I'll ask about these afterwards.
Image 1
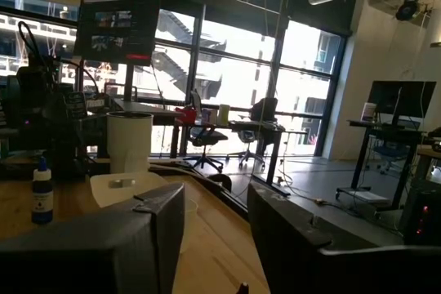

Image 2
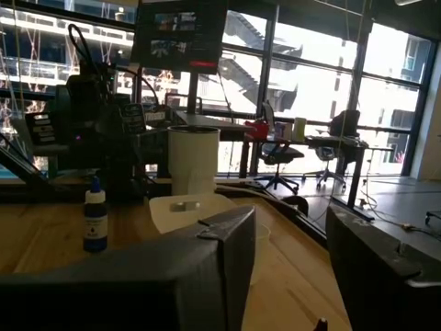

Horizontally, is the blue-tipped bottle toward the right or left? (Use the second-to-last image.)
left

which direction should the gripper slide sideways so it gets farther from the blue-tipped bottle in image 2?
right

